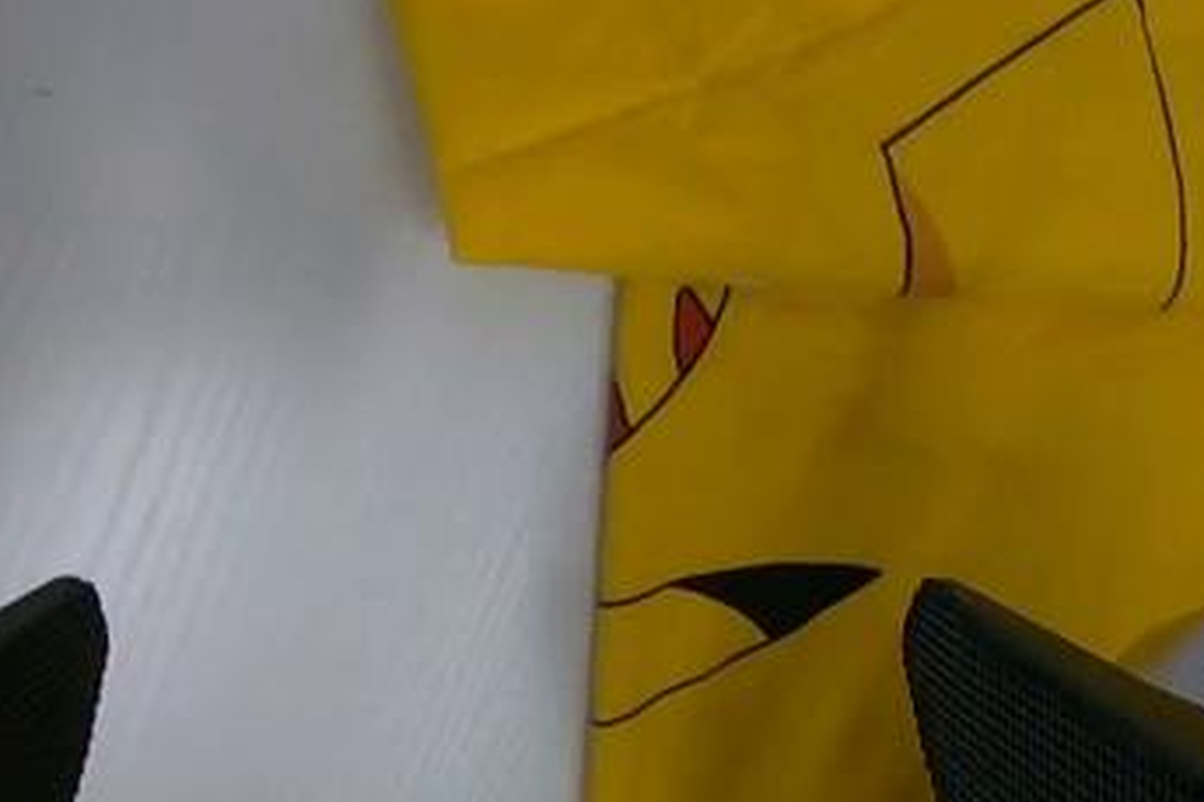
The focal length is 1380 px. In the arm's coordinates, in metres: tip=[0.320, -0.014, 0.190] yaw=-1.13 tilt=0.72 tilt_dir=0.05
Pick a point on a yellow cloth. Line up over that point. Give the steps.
Yellow cloth: pixel (1202, 50)
Where the gripper would land: (261, 363)
Gap right in the picture ≈ 0.248 m
Gap up in the picture ≈ 0.073 m
Picture right, in the arm's axes = (cos(yaw), sin(yaw)) = (cos(-1.13), sin(-1.13)) = (0.427, -0.904)
Picture up, in the arm's axes = (-sin(yaw), cos(yaw)) = (0.904, 0.427)
Move = gap right × picture right + gap up × picture up = 0.248 × (0.427, -0.904) + 0.073 × (0.904, 0.427) = (0.172, -0.193) m
Goal = tip + move = (0.320, -0.014) + (0.172, -0.193) = (0.492, -0.207) m
Length of the move = √(0.172² + (-0.193)²) = 0.259 m
Lined up before moving (within 0.02 m)? 0.259 ≥ 0.02, so no
